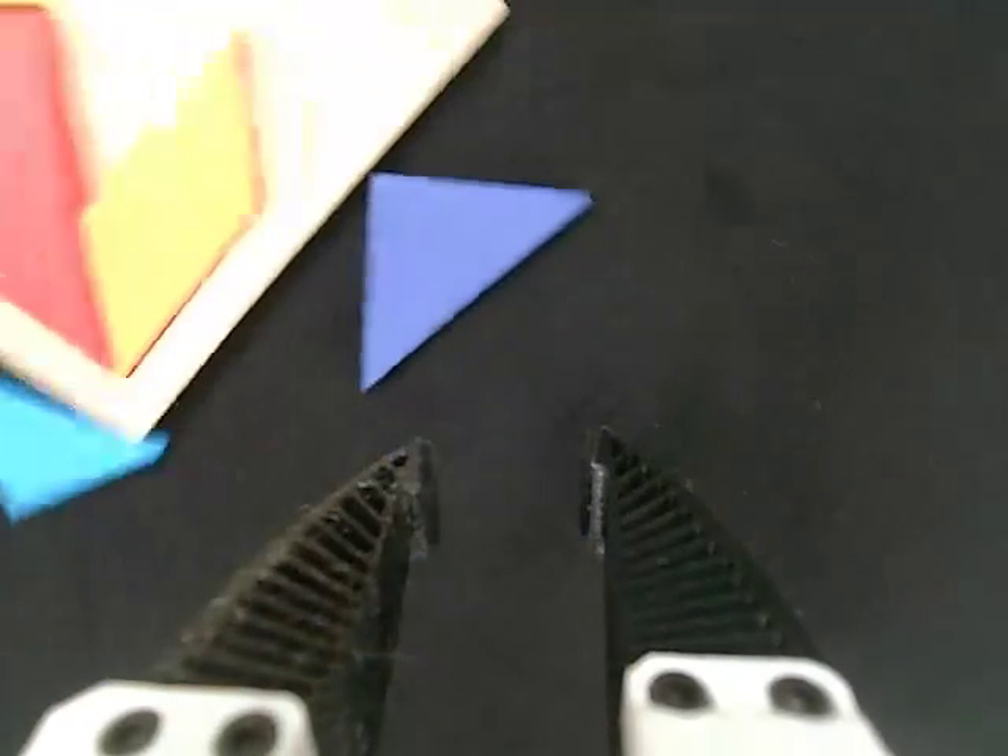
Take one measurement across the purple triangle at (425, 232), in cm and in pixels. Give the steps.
True size: about 3.7 cm
Edge pixels: (377, 173), (478, 296)
Apparent size = sqrt((478 - 377)^2 + (296 - 173)^2) = 159 px
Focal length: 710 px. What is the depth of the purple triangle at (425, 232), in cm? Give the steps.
Depth = focal length * true size / apparent size = 710 * 3.7 / 159 = 16.5 cm
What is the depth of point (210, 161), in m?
0.154
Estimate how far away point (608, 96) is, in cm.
16.6
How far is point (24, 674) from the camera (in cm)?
18.6
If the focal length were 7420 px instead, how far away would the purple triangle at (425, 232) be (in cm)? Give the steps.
Depth = focal length * true size / apparent size = 7420 * 3.7 / 159 = 172.7 cm
